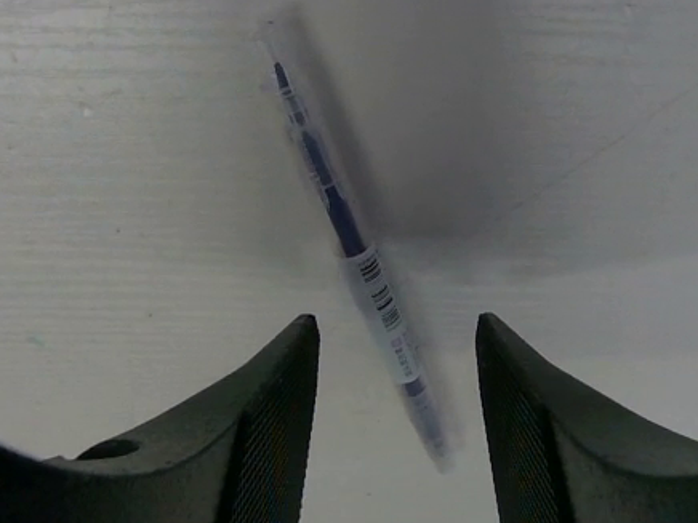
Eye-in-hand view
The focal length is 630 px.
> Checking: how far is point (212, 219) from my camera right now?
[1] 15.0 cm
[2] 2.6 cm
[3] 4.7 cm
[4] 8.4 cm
1
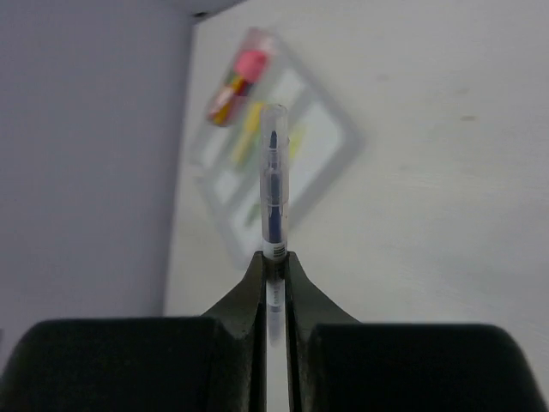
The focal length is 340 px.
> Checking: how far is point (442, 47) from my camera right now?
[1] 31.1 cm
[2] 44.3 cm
1
